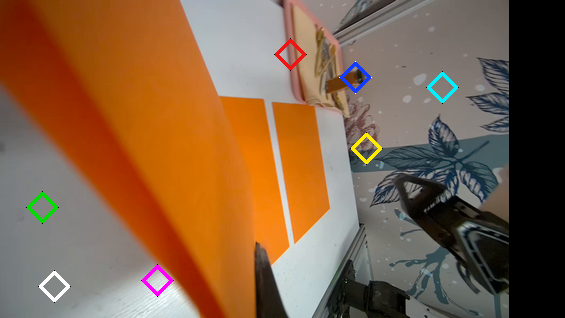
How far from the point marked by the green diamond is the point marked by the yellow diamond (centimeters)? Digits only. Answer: 85.4
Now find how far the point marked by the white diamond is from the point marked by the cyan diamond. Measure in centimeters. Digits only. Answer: 89.9
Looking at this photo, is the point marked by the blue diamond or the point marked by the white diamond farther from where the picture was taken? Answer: point marked by the blue diamond
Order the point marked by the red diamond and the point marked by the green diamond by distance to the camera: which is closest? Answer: point marked by the green diamond
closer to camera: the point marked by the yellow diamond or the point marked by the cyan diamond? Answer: point marked by the cyan diamond
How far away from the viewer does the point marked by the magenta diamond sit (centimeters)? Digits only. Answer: 20.0
